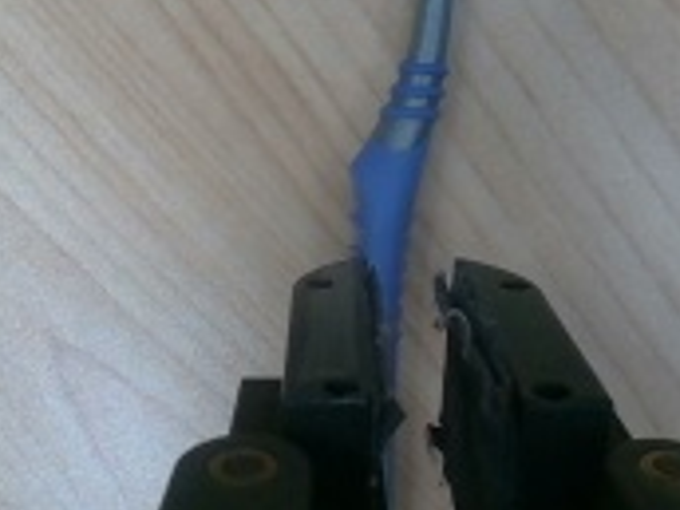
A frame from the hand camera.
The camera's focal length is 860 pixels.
From the lens, the spot at pixel 511,96 is about 14.2 centimeters away.
The distance between the lens and the blue toothbrush at 417,77 is 12.8 centimeters.
The 3D distance between the blue toothbrush at 417,77 and the spot at pixel 373,156 comes to 1.9 centimeters.
For the spot at pixel 9,345 versus the spot at pixel 373,156, the deeper object is the spot at pixel 9,345.
The spot at pixel 57,294 lies at roughly 13.9 centimeters from the camera.
In camera coordinates, the spot at pixel 598,425 has a depth of 7.4 centimeters.
Taking depth into account, the spot at pixel 511,96 and the spot at pixel 148,164 are 6.0 centimeters apart.
The spot at pixel 452,231 lies at a distance from the spot at pixel 598,425 of about 7.1 centimeters.
